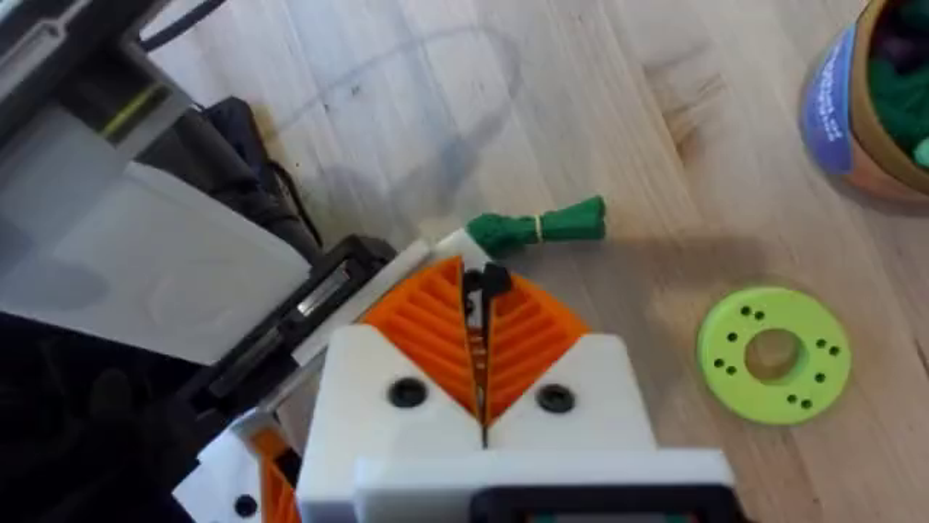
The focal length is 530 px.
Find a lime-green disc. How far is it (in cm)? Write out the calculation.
Pixel: (774, 353)
Edge pixels: (775, 288), (775, 423)
Size in pixels = 423 - 288 = 135 px
Actual size ≈ 8.7 cm
Distance = focal length × actual size / size in pixels = 530 × 8.7 / 135 = 34.2 cm
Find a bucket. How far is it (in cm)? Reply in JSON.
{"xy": [870, 108], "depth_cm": 25.4}
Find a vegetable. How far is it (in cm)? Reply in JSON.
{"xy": [536, 225], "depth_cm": 36.1}
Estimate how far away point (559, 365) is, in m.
0.150
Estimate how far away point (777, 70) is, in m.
0.352
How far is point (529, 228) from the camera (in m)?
0.362
